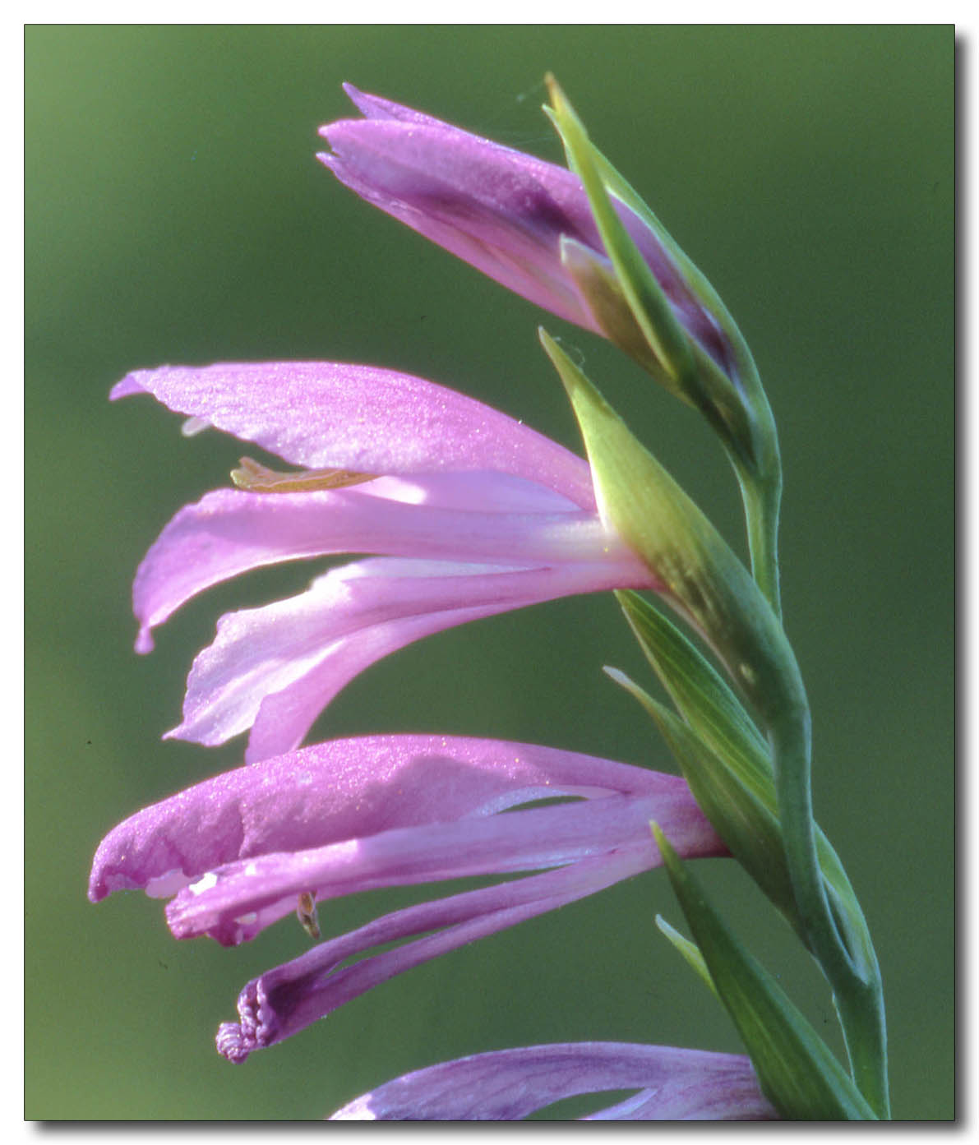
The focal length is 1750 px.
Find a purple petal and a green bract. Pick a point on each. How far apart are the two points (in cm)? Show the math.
Purple petal: pixel (344, 800), depth ≈ 10.9 cm
Green bract: pixel (766, 1016), depth ≈ 10.9 cm
Gap across the image ≈ 3.0 cm
Depth gap = 10.9 - 10.9 = 0.0 cm
Total distance = √(gap across the image² + depth gap²) = √(3.0² + 0.0²) = 3.0 cm
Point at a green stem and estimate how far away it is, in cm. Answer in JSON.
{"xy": [821, 916], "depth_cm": 11.0}
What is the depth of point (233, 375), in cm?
10.7
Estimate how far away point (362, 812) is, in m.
0.11
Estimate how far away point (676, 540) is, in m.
0.10
